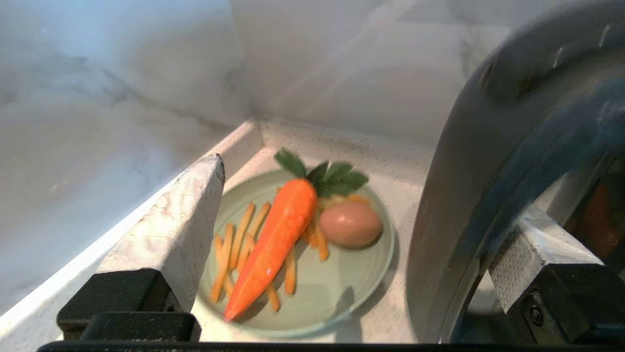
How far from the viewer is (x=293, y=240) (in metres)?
0.301

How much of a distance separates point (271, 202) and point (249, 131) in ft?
0.431

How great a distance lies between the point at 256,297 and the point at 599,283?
0.240 meters

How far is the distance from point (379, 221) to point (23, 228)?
1.004 ft

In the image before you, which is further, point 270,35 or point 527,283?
point 270,35

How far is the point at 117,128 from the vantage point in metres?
0.301

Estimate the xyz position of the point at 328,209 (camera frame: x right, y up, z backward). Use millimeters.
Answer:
(14, -27, -311)

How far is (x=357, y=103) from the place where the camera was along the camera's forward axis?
36.4 cm

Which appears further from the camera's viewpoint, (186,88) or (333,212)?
(186,88)

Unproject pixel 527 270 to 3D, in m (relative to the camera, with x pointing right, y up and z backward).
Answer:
(0.058, -0.024, -0.085)

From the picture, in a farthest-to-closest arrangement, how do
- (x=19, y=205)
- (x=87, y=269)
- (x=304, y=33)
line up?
(x=304, y=33) > (x=87, y=269) > (x=19, y=205)

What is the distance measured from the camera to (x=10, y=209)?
0.797 feet

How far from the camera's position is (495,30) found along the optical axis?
254mm

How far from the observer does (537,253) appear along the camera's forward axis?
8.1cm

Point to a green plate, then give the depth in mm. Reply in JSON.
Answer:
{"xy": [337, 288], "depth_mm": 287}

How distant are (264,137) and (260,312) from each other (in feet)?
0.898

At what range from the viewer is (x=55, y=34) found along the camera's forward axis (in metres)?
0.237

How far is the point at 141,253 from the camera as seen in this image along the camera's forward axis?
83 mm
